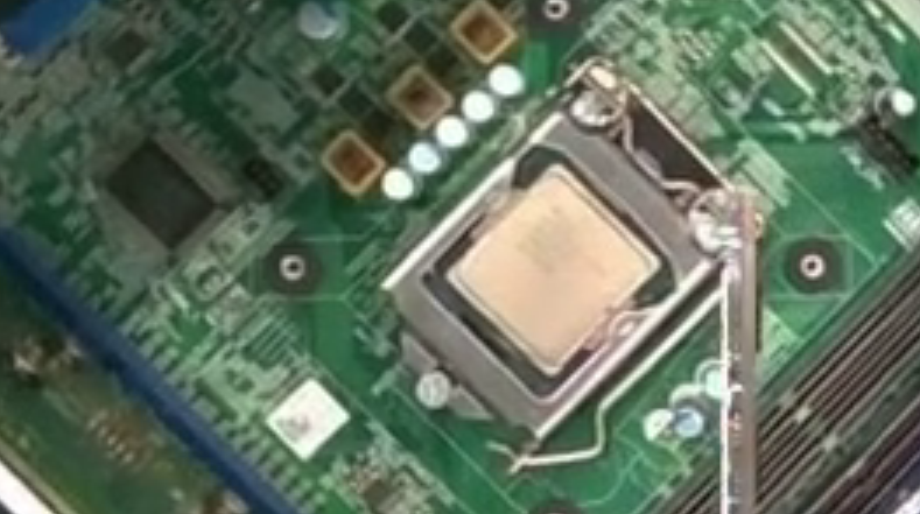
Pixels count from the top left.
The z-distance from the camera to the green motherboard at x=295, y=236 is 281 millimetres.
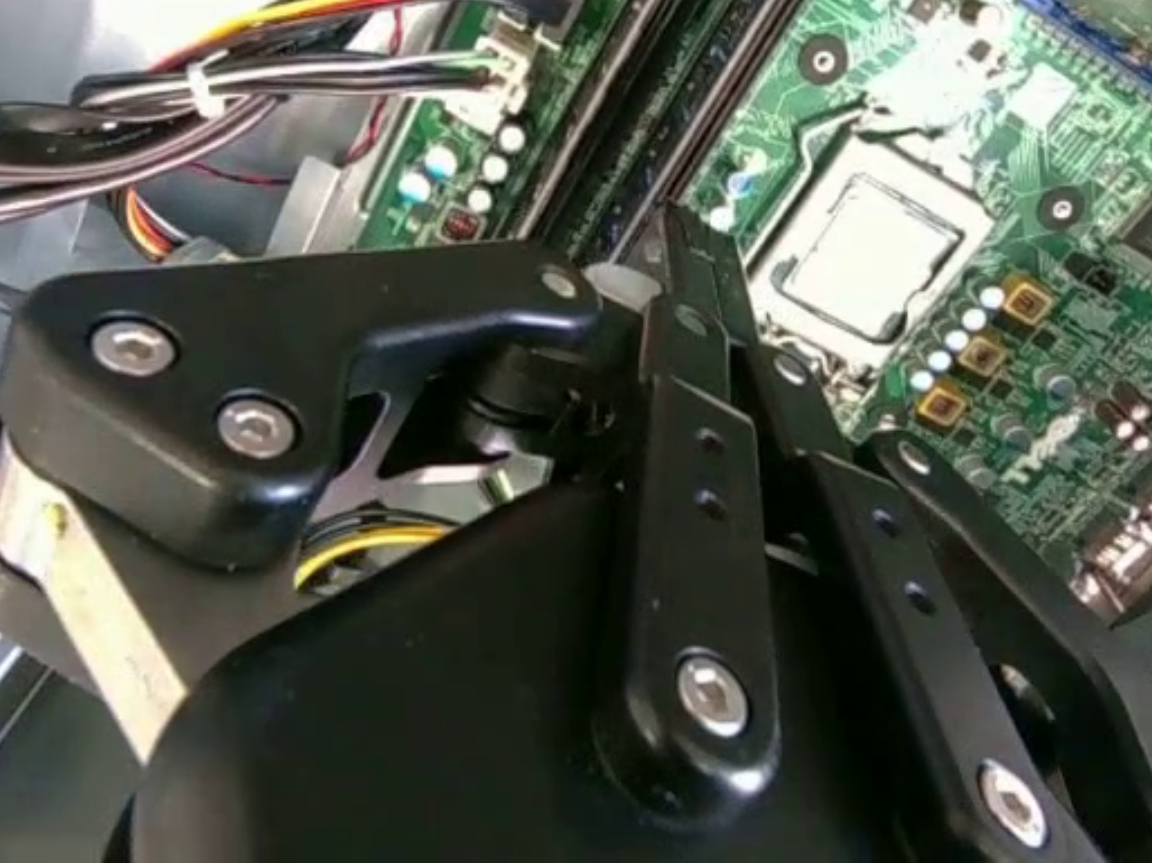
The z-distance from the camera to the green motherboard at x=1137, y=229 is 229 millimetres.
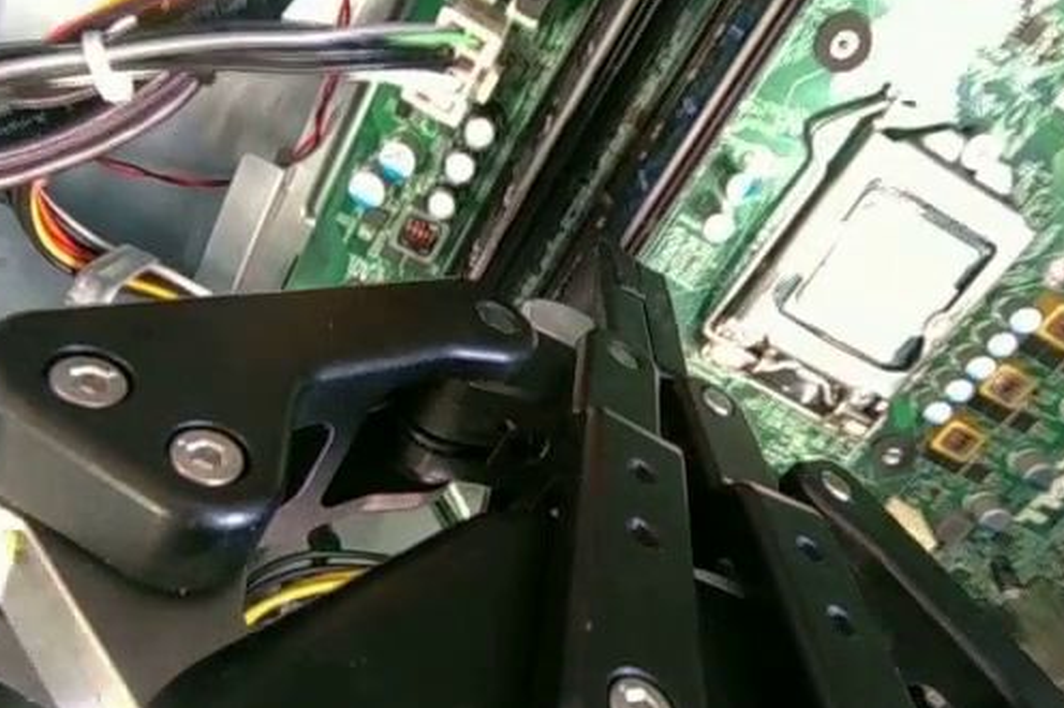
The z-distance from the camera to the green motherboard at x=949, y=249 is 188 millimetres.
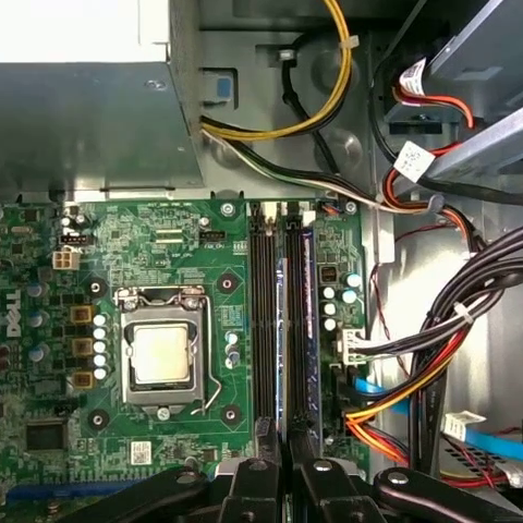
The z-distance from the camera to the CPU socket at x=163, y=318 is 243 millimetres.
